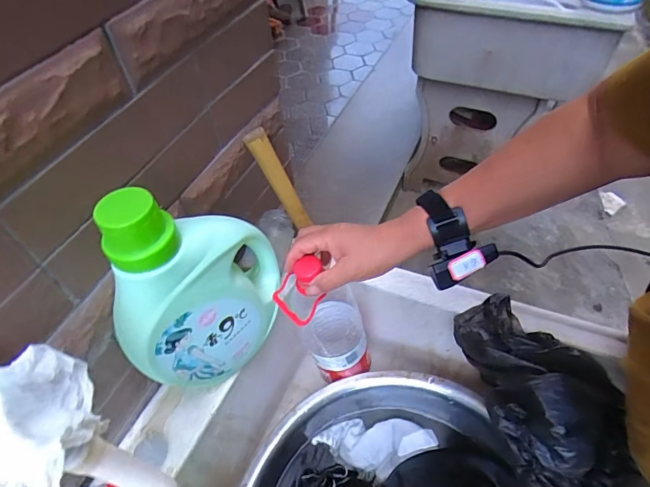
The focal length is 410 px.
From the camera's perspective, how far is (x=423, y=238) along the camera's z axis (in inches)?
16.47

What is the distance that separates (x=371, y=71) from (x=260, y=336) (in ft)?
7.40

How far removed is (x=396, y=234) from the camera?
1.366 feet

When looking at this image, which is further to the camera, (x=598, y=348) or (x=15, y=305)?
(x=598, y=348)

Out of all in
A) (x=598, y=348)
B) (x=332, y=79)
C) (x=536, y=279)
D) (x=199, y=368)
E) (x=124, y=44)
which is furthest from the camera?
(x=332, y=79)

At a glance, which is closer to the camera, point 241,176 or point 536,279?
point 241,176

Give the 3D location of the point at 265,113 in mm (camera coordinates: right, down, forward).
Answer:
(-85, -187, 593)

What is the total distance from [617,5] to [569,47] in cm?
13.1

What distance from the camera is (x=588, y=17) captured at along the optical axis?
103.9 centimetres

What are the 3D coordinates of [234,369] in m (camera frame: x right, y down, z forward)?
(-0.114, 0.157, 0.517)

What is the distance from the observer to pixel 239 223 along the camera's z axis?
0.45 meters

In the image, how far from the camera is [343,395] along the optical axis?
616 mm

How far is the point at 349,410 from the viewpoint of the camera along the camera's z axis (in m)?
0.63

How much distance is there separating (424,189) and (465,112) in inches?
16.58

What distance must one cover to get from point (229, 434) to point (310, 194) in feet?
4.73

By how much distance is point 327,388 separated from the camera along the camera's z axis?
60.8 cm

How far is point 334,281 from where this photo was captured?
437 mm

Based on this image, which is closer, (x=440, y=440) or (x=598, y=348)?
(x=598, y=348)

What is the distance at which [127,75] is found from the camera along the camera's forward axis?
0.36 meters

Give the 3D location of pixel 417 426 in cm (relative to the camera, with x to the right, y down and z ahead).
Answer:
(14.0, 27.5, 62.2)

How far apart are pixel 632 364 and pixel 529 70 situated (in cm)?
108.4

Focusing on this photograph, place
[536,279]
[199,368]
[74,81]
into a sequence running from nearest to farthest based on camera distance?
[74,81], [199,368], [536,279]

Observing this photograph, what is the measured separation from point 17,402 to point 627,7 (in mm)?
1364
